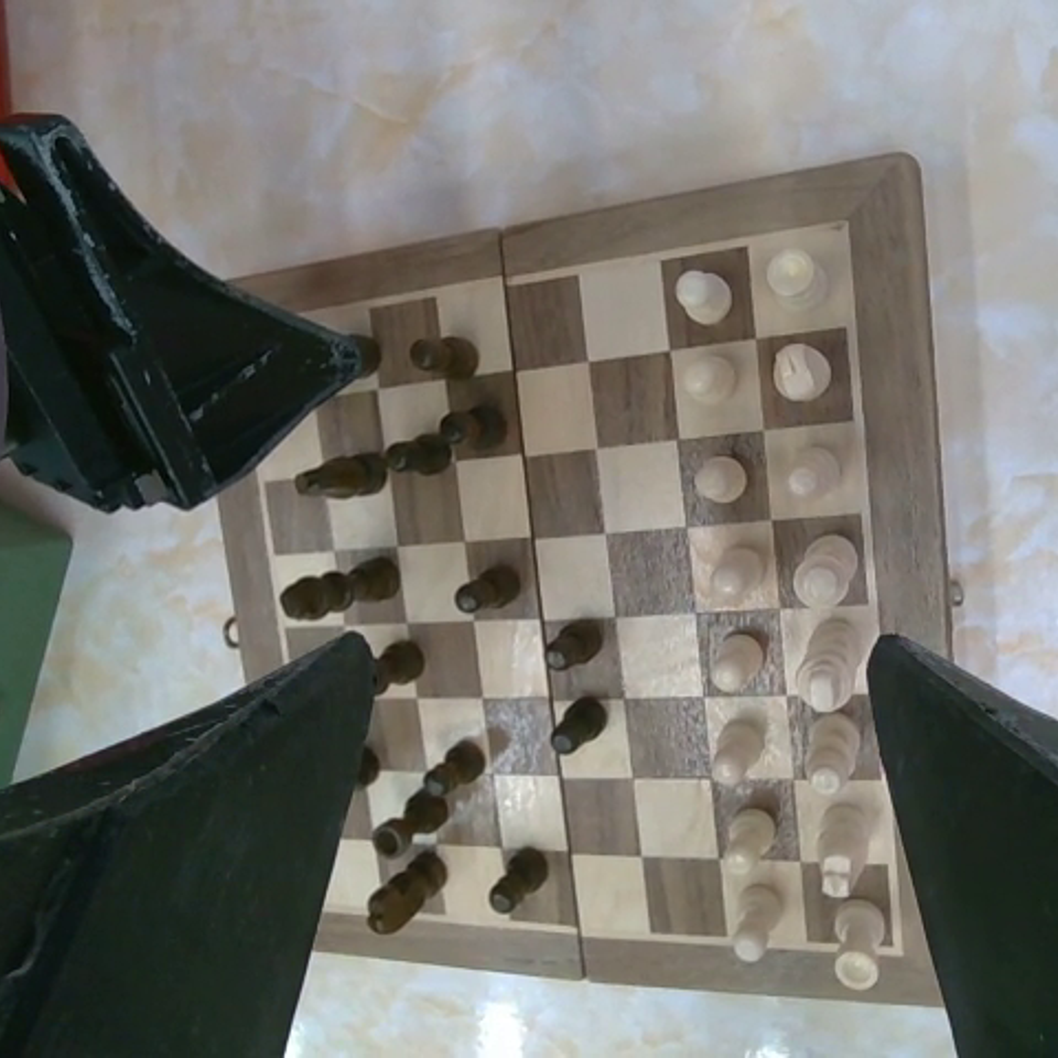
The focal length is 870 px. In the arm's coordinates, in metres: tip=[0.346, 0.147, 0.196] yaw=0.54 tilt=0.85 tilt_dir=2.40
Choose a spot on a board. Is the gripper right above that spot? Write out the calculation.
Board: at (898, 441)
Where the gripper would land: (763, 565)
Offset right in the image ≈ 0.044 m
Offset up in the image ≈ 0.042 m
Image right, in the arm's axes = (cos(yaw), sin(yaw)) = (cos(0.54), sin(0.54)) = (0.858, 0.514)
Image up, in the arm's axes = (-sin(yaw), cos(yaw)) = (-0.514, 0.858)
Move = offset right × image right + offset up × image up = 0.044 × (0.858, 0.514) + 0.042 × (-0.514, 0.858) = (0.016, 0.059) m
Goal = tip + move = (0.346, 0.147) + (0.016, 0.059) = (0.362, 0.206) m
Distance to move = √(0.016² + 0.059²) = 0.061 m
Lined up (within 0.02 m)? 0.061 ≥ 0.02, so no
